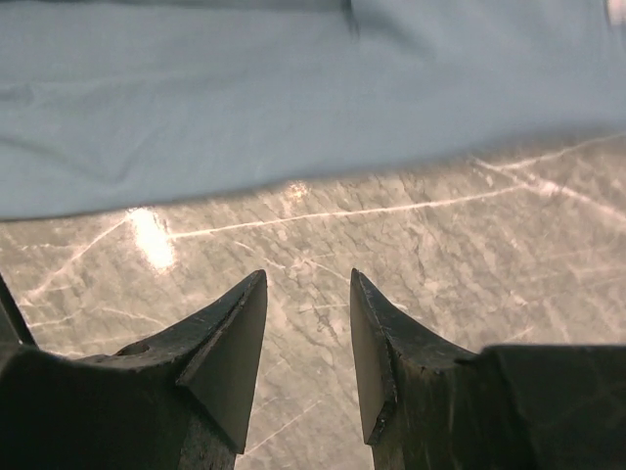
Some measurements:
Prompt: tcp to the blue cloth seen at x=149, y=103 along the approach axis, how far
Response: It's 20.4 centimeters.

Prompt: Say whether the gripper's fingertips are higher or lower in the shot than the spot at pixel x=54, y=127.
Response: In the shot, the gripper's fingertips appear lower than the spot at pixel x=54, y=127.

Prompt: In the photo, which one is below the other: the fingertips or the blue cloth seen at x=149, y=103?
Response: In the photo, the fingertips are below the blue cloth seen at x=149, y=103.

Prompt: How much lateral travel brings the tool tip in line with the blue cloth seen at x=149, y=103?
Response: 13.9 centimeters to the left.

